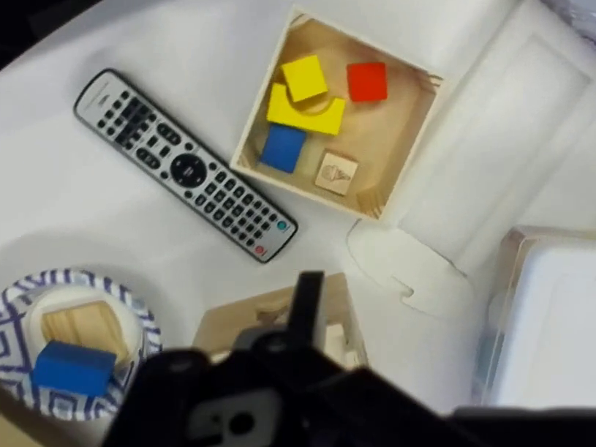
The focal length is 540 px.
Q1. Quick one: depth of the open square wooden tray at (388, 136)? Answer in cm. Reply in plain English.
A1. 46.5 centimeters or so.

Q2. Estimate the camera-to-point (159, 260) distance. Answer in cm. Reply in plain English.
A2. I'd estimate 51.5 centimeters.

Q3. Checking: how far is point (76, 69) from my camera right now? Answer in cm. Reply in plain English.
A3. Around 46.7 centimeters.

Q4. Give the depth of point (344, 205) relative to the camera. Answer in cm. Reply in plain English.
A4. About 45.5 centimeters from the camera.

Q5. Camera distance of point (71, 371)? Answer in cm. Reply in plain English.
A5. Its depth is about 50.7 centimeters.

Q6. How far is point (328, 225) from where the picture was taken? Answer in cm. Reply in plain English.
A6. The camera is 50.1 centimeters from point (328, 225).

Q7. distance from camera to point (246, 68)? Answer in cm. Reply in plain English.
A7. It's 46.2 centimeters away.

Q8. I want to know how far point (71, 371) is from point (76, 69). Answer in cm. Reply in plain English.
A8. Somewhere around 26.1 centimeters.

